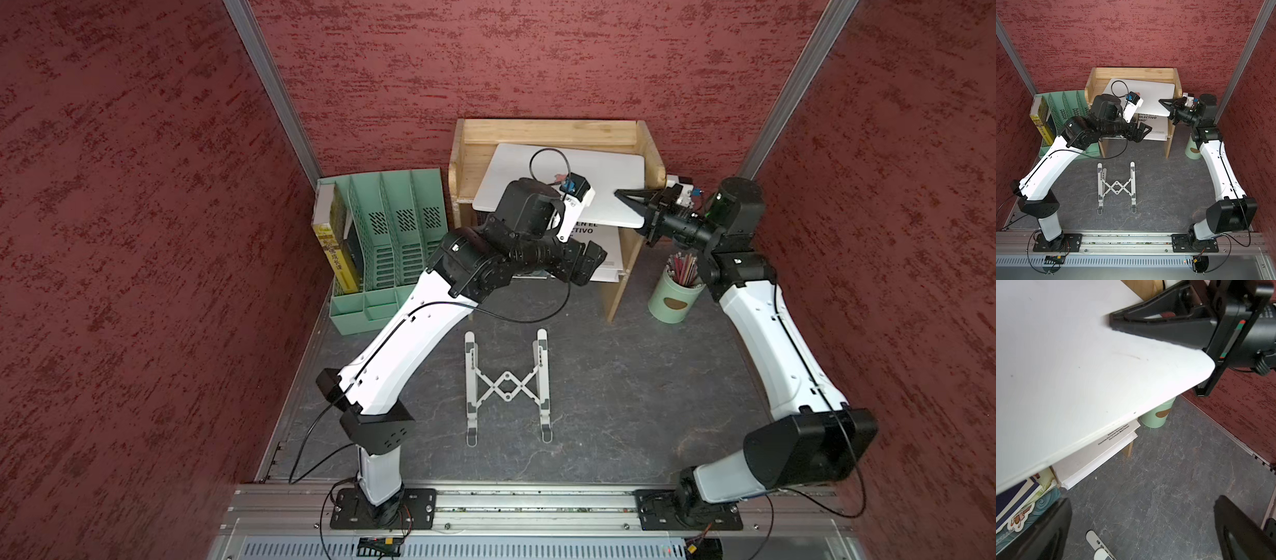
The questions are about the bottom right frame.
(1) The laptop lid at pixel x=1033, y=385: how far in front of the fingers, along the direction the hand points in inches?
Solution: 1.8 in more.
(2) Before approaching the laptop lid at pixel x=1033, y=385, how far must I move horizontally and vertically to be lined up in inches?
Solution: Needs 2.9 in to the left and 2.0 in up to point at the laptop lid at pixel x=1033, y=385.
